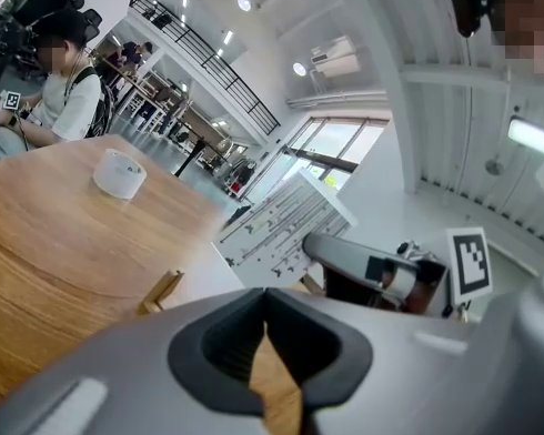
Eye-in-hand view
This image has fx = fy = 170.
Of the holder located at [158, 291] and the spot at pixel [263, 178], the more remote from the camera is the spot at pixel [263, 178].
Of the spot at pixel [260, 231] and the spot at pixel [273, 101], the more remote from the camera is the spot at pixel [273, 101].
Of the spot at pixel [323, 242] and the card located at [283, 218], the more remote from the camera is the card located at [283, 218].
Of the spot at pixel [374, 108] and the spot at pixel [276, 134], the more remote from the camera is the spot at pixel [276, 134].
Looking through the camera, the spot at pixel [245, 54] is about 3.85 m away.
